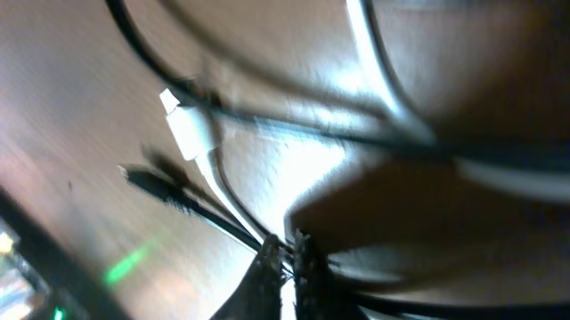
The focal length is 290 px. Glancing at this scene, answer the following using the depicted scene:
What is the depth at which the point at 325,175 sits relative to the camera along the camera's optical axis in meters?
0.079

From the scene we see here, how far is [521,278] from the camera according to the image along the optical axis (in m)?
0.063

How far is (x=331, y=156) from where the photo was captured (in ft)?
0.246

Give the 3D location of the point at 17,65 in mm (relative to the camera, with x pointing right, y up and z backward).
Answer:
(-143, 50, -154)

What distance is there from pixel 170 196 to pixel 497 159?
117mm

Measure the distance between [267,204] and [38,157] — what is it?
21.0cm

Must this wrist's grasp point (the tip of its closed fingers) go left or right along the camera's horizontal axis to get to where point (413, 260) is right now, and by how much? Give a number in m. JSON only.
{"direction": "right", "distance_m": 0.035}

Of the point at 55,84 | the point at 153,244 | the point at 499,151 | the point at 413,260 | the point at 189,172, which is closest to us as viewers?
the point at 499,151

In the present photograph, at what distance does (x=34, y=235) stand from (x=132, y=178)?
0.299m

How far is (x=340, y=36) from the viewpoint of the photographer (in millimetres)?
60

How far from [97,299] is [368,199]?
346 millimetres

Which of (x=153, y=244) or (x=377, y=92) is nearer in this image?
(x=377, y=92)

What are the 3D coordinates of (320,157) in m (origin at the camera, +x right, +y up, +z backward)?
(0.010, 0.000, -0.077)

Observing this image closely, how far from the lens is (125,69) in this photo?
105mm

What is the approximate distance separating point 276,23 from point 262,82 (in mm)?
15

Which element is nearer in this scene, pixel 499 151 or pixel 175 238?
pixel 499 151

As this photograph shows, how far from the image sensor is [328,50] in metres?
0.063

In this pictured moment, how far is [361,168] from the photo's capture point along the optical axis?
0.236 feet

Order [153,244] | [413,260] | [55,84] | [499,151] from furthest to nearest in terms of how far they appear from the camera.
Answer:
[153,244], [55,84], [413,260], [499,151]

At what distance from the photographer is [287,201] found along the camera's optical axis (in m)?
0.092

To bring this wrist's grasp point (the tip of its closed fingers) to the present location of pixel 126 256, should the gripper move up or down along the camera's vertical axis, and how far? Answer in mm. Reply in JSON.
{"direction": "down", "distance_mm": 36}

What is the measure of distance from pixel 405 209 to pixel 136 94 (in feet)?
0.328

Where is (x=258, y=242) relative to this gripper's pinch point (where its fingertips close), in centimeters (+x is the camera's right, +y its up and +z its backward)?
(-0.9, 0.3, -1.4)

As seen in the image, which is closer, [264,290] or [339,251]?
[264,290]

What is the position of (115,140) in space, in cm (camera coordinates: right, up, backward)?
(-7.8, 0.9, -13.4)

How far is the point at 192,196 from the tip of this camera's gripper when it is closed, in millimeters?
49

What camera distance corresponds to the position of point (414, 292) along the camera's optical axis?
8.1 cm
